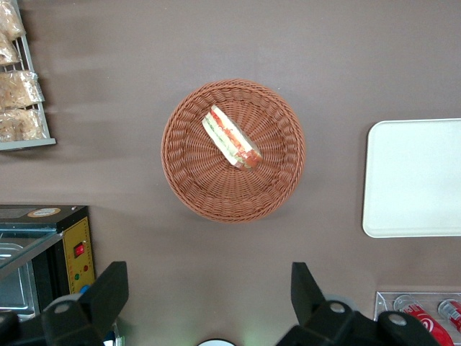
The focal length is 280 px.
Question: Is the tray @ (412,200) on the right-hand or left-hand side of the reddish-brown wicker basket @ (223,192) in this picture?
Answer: Right

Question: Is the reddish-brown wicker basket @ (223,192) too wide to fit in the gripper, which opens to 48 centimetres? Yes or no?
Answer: No

